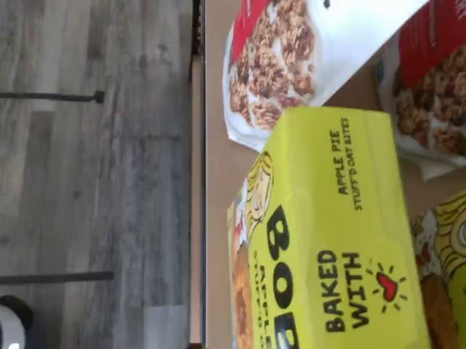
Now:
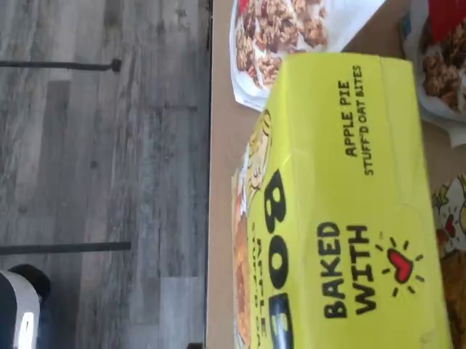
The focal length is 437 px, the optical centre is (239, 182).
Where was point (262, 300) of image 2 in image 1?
[267, 320]
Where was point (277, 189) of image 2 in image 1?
[280, 222]
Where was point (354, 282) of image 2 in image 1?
[350, 301]
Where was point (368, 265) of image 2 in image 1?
[360, 287]
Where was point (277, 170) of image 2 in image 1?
[280, 206]
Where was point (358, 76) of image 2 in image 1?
[346, 127]
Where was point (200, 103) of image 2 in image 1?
[183, 134]
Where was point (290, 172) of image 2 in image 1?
[292, 208]
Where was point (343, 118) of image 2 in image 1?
[335, 162]
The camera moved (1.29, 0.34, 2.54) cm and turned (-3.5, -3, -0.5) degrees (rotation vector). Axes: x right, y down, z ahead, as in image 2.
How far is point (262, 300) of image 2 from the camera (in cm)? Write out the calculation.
Match in image 1: (267, 320)
Lens distortion: small
With the camera's turn undone = (267, 320) rotated by (3.5, 3, 0.5) degrees = (288, 292)
Parallax in x = 288 - 262 = 26 px
Pixels from centre = 288 - 239 = 49 px
Depth = (focal length * move right - pixels from centre * move ahead) / parallax = (437 * 1.29 - 49 * 2.54) / 26 = (563.73 - 124.46) / 26 = 439.27 / 26 = 16.9 cm
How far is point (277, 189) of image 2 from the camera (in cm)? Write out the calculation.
Match in image 1: (280, 222)
Lens distortion: small
With the camera's turn undone = (280, 222) rotated by (3.5, 3, 0.5) degrees = (303, 196)
Parallax in x = 303 - 277 = 26 px
Pixels from centre = 303 - 239 = 64 px
Depth = (focal length * move right - pixels from centre * move ahead) / parallax = (437 * 1.29 - 64 * 2.54) / 26 = (563.73 - 162.56) / 26 = 401.17 / 26 = 15.4 cm
